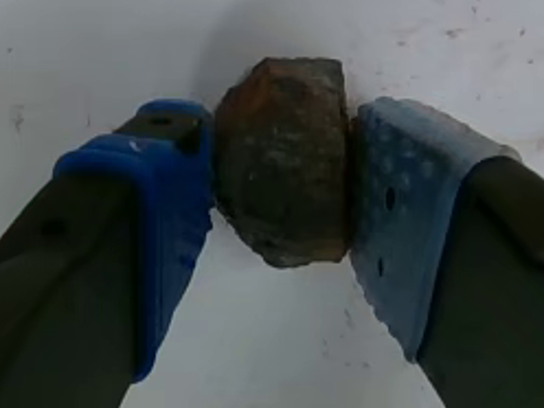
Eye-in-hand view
1. How far from the camera would you say the dark reddish-brown mineral is (mm)? Tell me briefly.
125mm, roughly.
2. Measured side to side, is the dark reddish-brown mineral larger than 41mm? Answer yes or no.
No
